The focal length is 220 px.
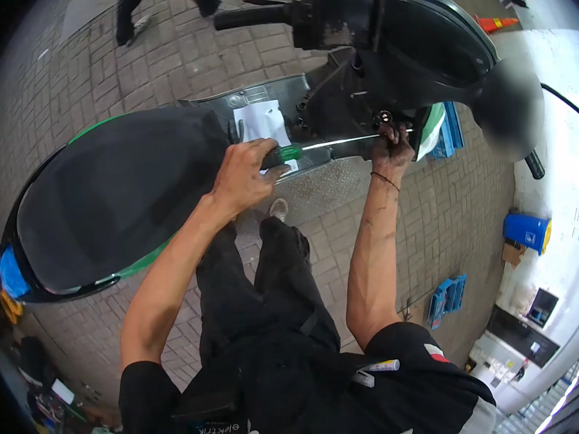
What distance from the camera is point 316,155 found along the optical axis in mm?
907

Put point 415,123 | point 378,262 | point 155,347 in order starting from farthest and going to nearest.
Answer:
point 415,123 > point 378,262 > point 155,347

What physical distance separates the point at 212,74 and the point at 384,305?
1.308 meters

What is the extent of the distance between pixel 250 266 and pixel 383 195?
1.174 m

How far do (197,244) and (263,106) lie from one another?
663 millimetres

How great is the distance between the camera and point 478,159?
1753 mm

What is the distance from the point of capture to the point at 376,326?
298mm

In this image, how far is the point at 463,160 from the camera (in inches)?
65.25

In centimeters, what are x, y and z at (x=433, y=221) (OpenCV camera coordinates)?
(129.7, 4.5, 170.9)

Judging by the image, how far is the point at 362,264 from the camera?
353 millimetres

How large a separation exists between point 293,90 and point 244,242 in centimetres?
90.7

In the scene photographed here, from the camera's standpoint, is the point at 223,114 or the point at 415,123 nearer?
the point at 415,123

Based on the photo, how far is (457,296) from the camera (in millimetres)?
2033

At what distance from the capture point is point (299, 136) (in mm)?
840

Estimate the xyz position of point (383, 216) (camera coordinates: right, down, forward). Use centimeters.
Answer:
(16.4, -0.1, 36.3)

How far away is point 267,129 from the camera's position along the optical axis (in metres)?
0.787

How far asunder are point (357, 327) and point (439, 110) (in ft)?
1.692

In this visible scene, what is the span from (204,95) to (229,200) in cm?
103.0

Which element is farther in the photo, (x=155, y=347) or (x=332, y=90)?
(x=332, y=90)

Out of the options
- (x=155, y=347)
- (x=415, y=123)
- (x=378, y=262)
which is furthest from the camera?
(x=415, y=123)

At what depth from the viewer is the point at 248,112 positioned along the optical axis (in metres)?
0.753

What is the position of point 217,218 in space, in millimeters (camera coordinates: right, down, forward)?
(-102, 2, 302)
